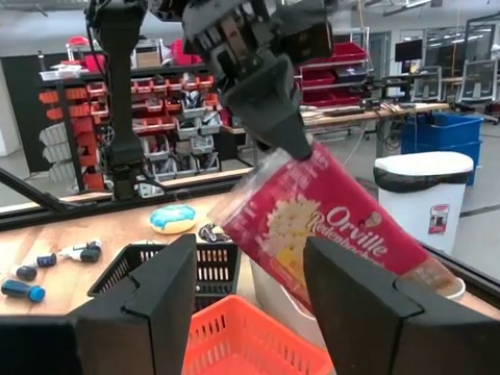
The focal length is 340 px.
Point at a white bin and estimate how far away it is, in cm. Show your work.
Location: (419, 178)
Opposite edges: (377, 183), (460, 205)
Span in pixels = sqrt((460 - 377)**2 + (205 - 183)**2) = 86 px
Real span ~ 43.1 cm
Depth = focal length * real span / span in pixels = 340 * 43.1 / 86 = 170.4 cm
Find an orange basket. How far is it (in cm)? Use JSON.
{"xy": [239, 344], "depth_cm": 29.8}
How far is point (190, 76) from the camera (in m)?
2.194
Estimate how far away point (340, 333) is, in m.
0.081
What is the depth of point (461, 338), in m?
0.045
